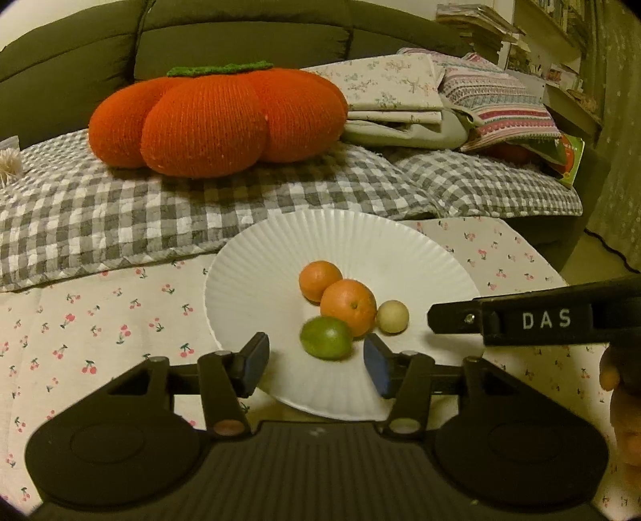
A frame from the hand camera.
1. How long would a straight line from point (396, 249) to point (175, 297) be in centimeters? Roughly is fine. Leave out the unit.
20
2. quick q: point (344, 53) farther from cam than point (424, 309)? Yes or no?
yes
3. Would you say point (306, 20) lies more than 20 centimetres from where the camera is? Yes or no?
yes
4. I want the one farther from the camera, point (396, 249) or point (294, 346).
point (396, 249)
